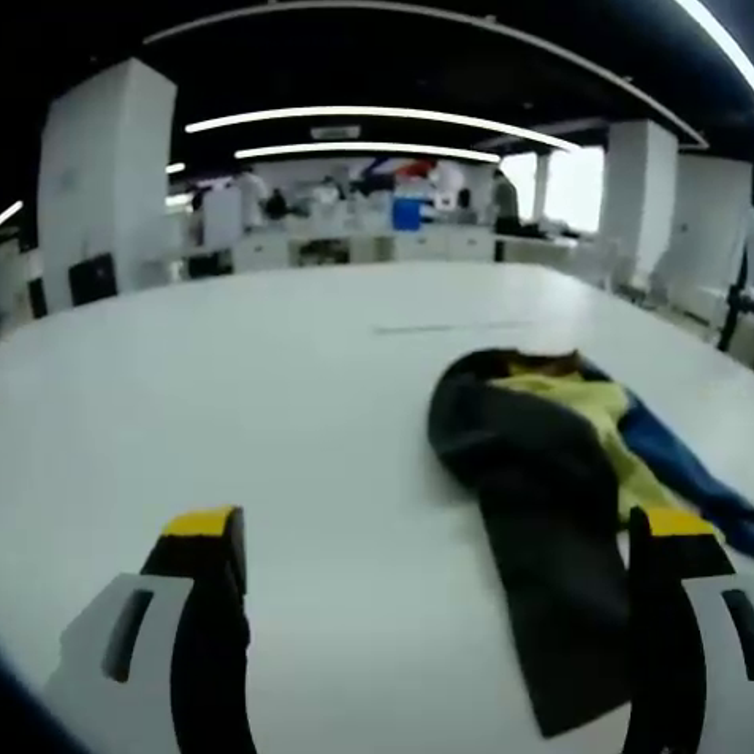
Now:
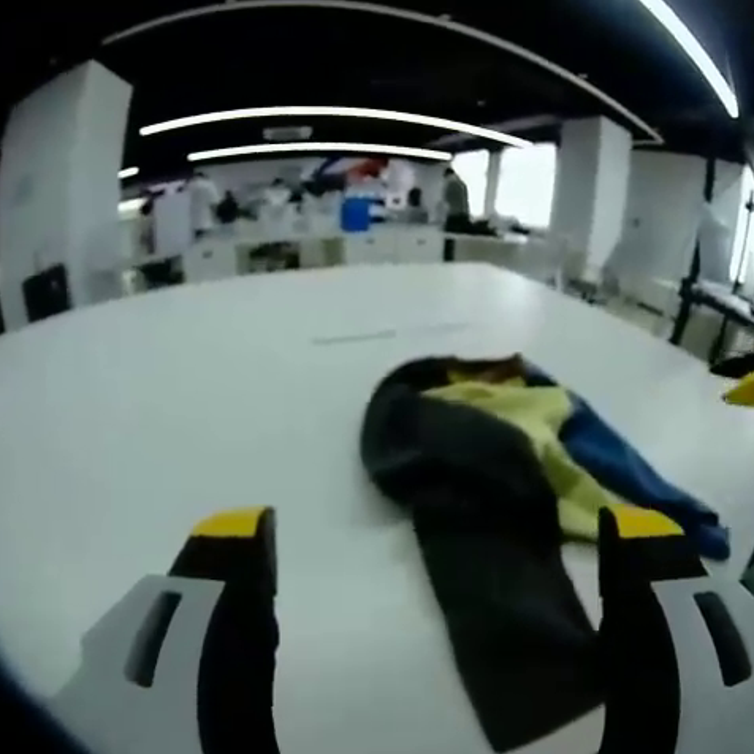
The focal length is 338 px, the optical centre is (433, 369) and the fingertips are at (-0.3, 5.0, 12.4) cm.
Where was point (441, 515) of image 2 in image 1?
[505, 498]
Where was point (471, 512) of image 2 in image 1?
[537, 494]
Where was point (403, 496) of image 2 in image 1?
[469, 478]
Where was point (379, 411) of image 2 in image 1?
[446, 395]
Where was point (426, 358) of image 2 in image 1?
[490, 349]
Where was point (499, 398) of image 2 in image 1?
[559, 390]
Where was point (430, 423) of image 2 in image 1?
[495, 410]
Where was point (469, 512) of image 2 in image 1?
[535, 494]
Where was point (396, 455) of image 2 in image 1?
[464, 436]
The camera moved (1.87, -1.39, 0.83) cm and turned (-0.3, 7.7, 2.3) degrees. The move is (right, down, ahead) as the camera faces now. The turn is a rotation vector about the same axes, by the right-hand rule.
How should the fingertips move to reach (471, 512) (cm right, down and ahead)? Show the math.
Match in image 1: (537, 494)
Lens distortion: small
Corrected for the turn = (537, 494) rotated by (0.3, -7.7, -2.3) degrees = (494, 485)
Parallax in y = 485 - 512 = -27 px
Pixels from centre = 485 - 369 = 116 px
Depth = (focal length * move down - pixels from centre * move ahead) / parallax = (338 * (-1.39) - 116 * 0.83) / (-27) = (-469.82 - 96.28) / (-27) = -566.1 / (-27) = 21.0 cm
Right of the camera ≈ 2.5 cm
Down from the camera ≈ 9.5 cm
Offset = (right, down, depth) - fingertips = (2.5, 9.5, 21.0) - (-0.3, 5.0, 12.4) = (2.8, 4.5, 8.6) cm
If I closed now, would that point be between the fingertips? no
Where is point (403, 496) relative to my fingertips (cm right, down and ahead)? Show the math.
Match in image 1: (469, 478)
Lens distortion: too large to triangulate
Depth by eye ≈ 22.9 cm
Right of the camera ≈ -2.2 cm
Down from the camera ≈ 9.1 cm
Offset = (right, down, depth) - fingertips = (-2.2, 9.1, 22.9) - (-0.3, 5.0, 12.4) = (-1.9, 4.1, 10.5) cm
If I closed now, would that point be between the fingertips? no
